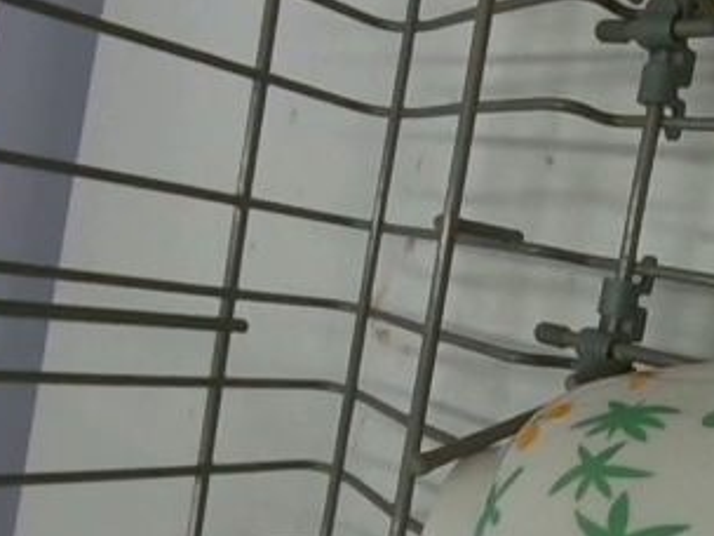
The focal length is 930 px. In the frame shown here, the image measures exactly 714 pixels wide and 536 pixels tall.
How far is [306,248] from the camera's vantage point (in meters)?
0.384

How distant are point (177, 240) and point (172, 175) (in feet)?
0.100

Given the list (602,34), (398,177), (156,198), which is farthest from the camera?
(156,198)

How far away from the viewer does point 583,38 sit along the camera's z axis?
276 millimetres

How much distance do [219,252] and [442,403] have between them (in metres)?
0.151

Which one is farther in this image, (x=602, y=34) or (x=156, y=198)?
(x=156, y=198)

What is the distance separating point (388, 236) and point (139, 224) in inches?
7.18

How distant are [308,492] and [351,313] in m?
0.081

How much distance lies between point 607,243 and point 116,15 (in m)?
0.309

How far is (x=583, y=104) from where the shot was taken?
26.2cm

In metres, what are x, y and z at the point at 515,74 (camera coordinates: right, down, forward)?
(0.051, -0.061, 0.297)

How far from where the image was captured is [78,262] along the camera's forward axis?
537mm

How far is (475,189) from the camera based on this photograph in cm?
31.2

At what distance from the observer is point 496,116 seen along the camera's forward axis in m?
0.304

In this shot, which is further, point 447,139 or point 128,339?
point 128,339

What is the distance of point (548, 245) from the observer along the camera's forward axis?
271mm

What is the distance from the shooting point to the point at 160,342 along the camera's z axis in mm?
477

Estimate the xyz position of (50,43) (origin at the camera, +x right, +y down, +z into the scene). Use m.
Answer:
(-0.159, -0.117, 0.537)

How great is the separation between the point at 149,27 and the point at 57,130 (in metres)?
0.113

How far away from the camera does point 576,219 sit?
0.280 metres

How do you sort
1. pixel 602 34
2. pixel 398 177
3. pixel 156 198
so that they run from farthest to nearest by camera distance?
pixel 156 198 → pixel 398 177 → pixel 602 34

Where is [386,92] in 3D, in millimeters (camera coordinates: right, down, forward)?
(12, -63, 345)
